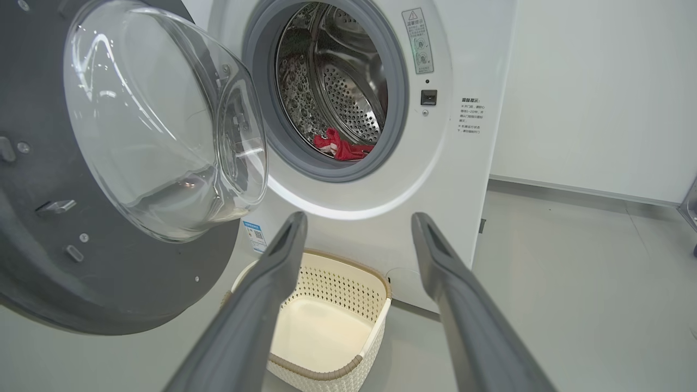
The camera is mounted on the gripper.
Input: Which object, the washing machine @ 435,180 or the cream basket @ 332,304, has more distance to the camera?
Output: cream basket
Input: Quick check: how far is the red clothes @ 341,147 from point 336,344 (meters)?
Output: 0.423
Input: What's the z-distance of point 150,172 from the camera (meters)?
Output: 0.256
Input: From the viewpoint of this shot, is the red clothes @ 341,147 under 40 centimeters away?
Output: No
